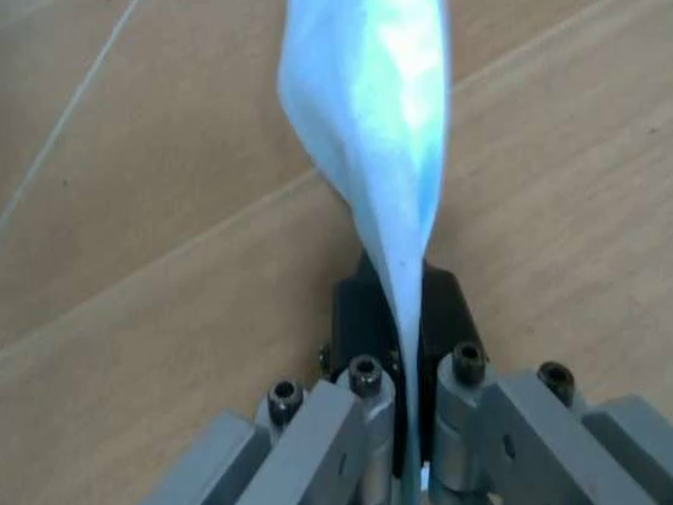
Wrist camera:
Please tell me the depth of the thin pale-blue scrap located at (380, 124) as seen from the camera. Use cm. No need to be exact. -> About 12 cm.
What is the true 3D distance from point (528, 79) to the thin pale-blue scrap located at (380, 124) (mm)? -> About 78 mm.
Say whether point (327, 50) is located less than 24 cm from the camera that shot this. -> Yes.
